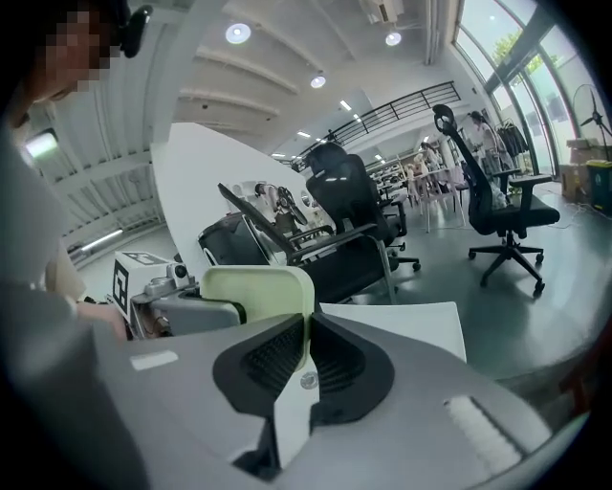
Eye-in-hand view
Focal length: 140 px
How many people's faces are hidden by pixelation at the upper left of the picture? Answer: One person's face is pixelated there.
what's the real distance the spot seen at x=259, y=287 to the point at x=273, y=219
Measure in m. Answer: 2.57 meters
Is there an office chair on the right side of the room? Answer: Yes, there is.
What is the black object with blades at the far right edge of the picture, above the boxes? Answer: It looks like a fan.
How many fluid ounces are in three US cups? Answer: 24 fluid ounces
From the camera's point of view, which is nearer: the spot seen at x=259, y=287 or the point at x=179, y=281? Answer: The spot seen at x=259, y=287
